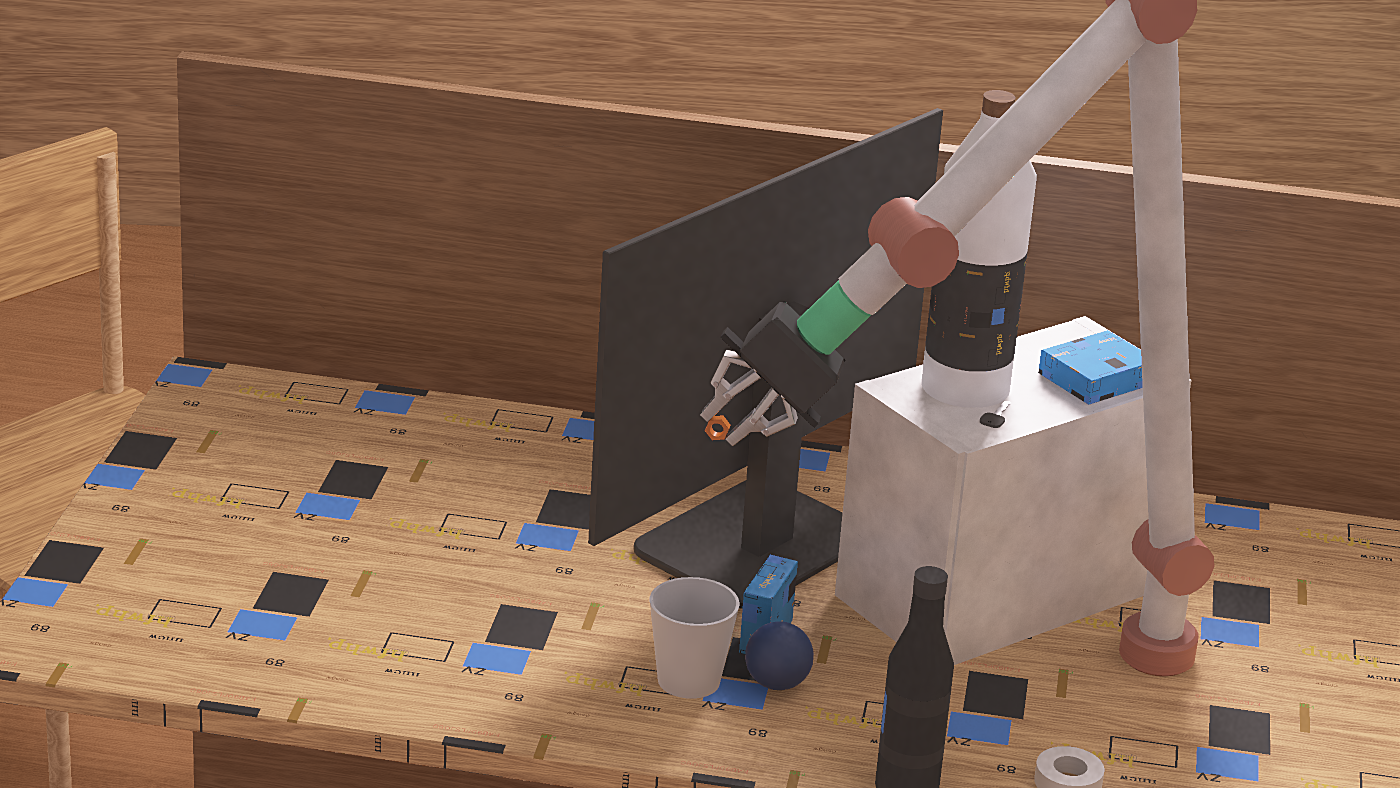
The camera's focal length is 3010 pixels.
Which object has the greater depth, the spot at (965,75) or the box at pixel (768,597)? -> The spot at (965,75).
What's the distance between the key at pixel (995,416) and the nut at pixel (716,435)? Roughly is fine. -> ~0.4 metres.
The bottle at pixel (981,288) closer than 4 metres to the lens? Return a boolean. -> True
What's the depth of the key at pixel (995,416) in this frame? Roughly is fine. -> ~2.9 metres.
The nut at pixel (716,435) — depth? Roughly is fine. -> ~2.7 metres.
